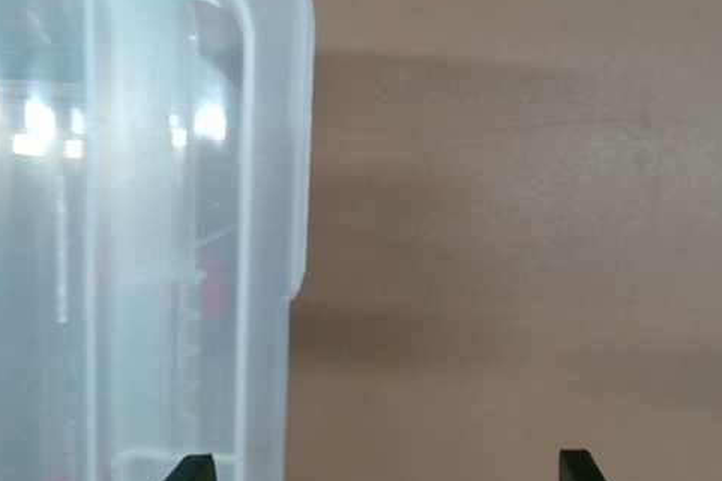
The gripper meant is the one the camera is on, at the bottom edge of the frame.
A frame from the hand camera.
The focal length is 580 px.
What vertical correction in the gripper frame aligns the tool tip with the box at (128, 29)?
Up: 15.1cm
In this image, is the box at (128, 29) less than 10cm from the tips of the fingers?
No
